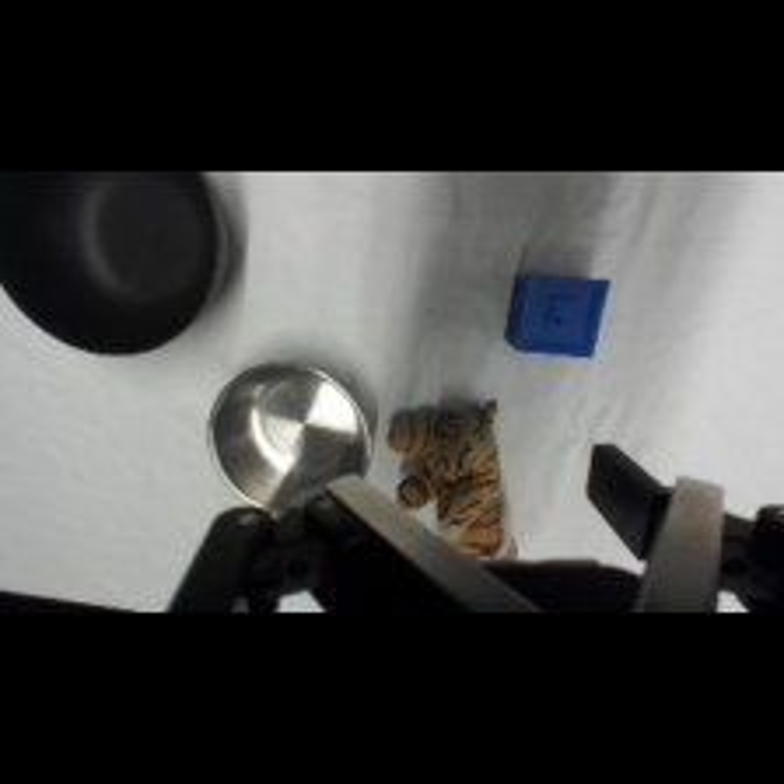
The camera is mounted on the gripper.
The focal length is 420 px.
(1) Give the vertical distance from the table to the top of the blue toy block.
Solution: Approximately 2.0 inches
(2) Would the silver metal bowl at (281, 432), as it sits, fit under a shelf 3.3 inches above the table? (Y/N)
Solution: Y
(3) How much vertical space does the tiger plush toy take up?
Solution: Approximately 2.3 inches
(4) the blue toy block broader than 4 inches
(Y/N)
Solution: N
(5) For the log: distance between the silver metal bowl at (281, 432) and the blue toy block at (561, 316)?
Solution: Approximately 10.2 inches
